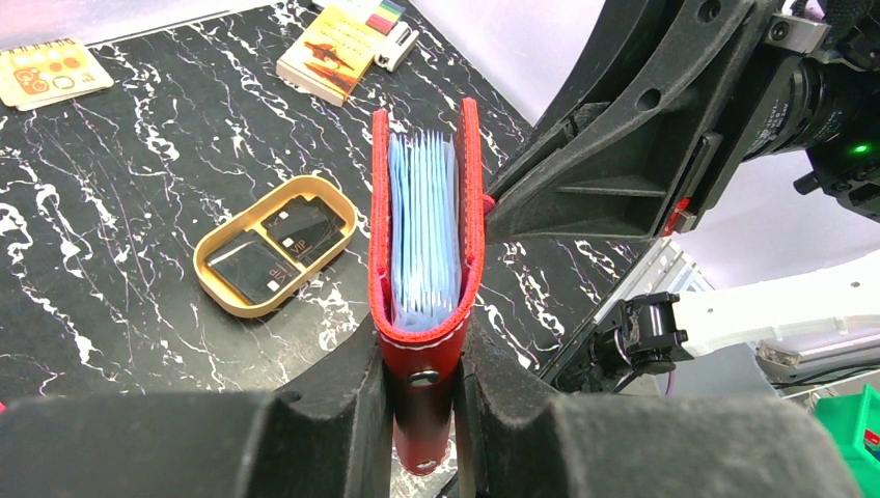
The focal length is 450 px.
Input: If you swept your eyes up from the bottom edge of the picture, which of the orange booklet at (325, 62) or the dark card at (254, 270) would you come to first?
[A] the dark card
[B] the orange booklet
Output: [A] the dark card
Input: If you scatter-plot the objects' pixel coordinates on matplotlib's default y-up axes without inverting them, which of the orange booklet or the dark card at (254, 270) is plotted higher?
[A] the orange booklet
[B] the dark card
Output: [B] the dark card
